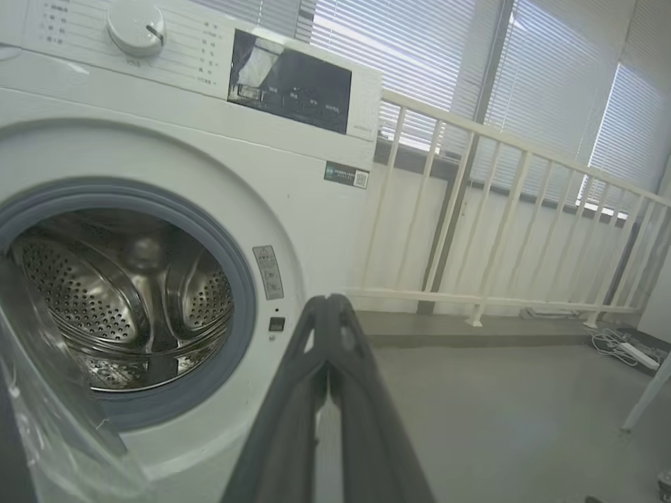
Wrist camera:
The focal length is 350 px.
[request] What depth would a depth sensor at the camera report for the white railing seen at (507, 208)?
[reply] 1.55 meters or so.
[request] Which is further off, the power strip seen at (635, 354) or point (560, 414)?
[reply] The power strip seen at (635, 354), by depth.
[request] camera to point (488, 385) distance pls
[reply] About 1.33 meters.
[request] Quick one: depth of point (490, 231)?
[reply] I'd estimate 1.59 meters.
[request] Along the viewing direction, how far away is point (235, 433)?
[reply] About 0.51 meters.
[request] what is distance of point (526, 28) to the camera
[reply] 1.36 meters.
